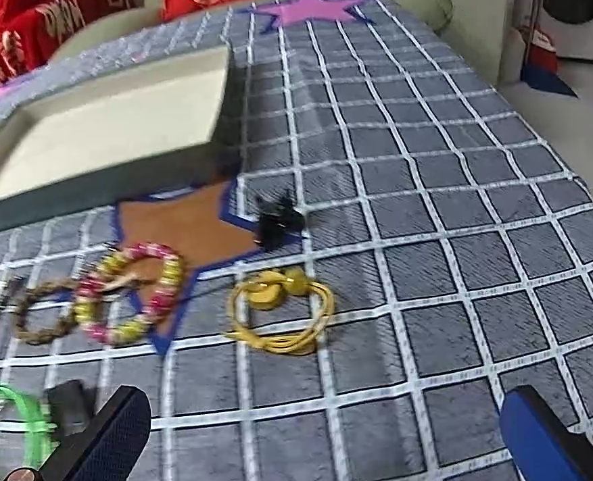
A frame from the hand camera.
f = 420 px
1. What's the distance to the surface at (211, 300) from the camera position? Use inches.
9
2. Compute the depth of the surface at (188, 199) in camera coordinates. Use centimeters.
28
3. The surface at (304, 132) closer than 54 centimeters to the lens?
yes
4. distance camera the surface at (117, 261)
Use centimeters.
25
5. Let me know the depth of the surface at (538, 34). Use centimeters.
129
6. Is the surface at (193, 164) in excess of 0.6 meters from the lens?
no
